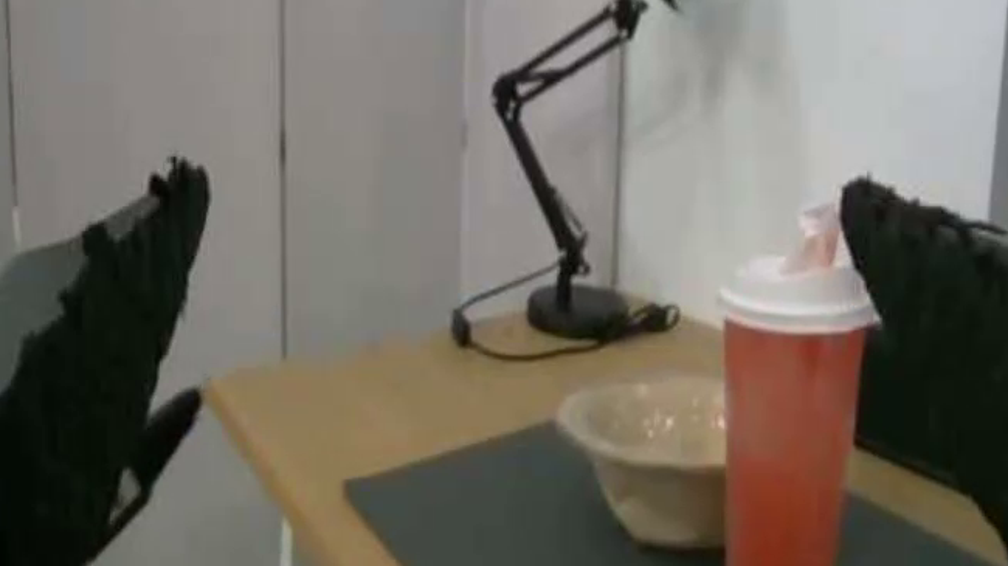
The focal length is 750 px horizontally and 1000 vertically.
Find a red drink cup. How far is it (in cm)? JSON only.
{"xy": [791, 456], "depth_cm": 43.3}
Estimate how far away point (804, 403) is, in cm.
42.5
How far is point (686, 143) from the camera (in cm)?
112.8
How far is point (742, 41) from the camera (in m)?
1.04
